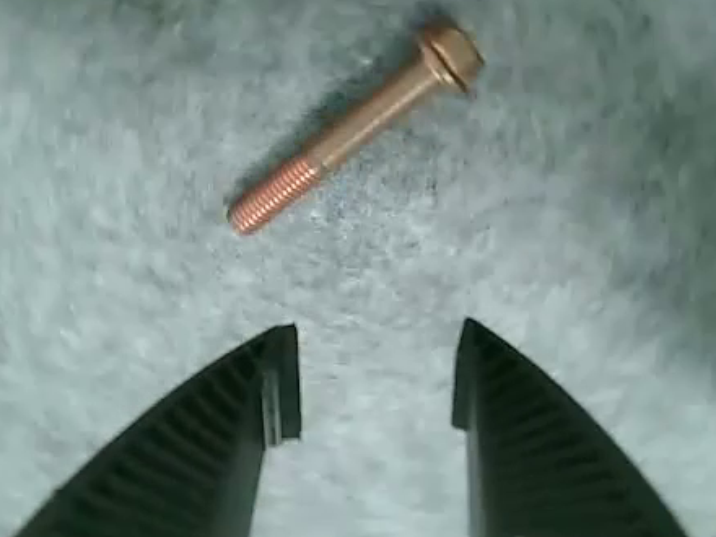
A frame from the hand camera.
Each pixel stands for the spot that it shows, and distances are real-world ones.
Query: What's the length of the vector from the spot at (x=368, y=116) to the spot at (x=77, y=406)?
Result: 125 mm.
Query: What's the length of the vector from the spot at (x=536, y=438) to the spot at (x=139, y=388)?
Result: 154 mm.
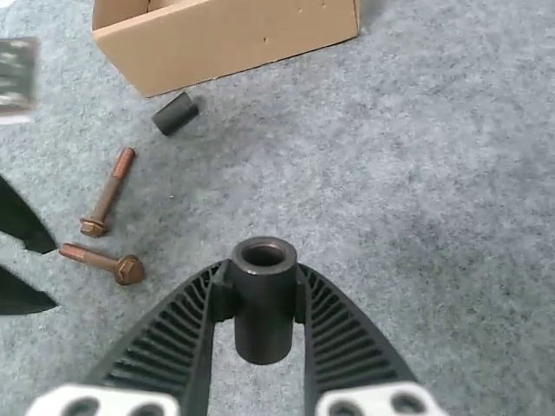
Query: What's the length of the vector from the spot at (x=13, y=236) to the spot at (x=98, y=32)?
Result: 152 mm.
Query: What's the length of the vector from the spot at (x=295, y=197) to the spot at (x=257, y=153)?
Result: 48 mm.
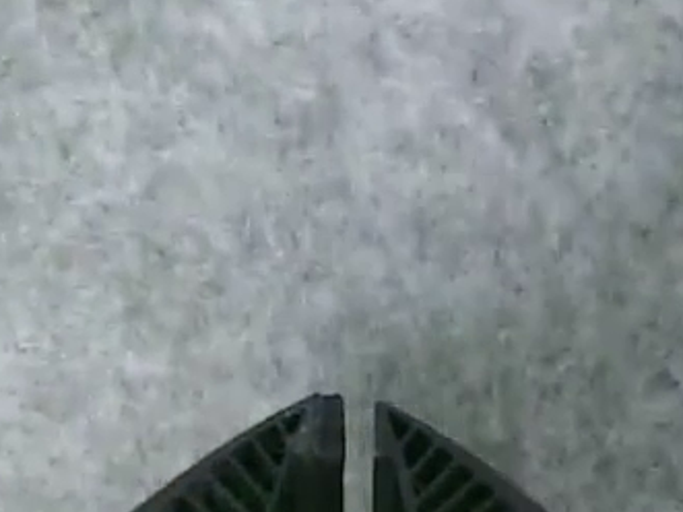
Query: What's the length of the vector from the spot at (x=360, y=422) to the spot at (x=219, y=75)?
Result: 59 mm.
Query: What's the length of the vector from the spot at (x=651, y=428) to the spot at (x=655, y=224)?
Result: 31 mm.
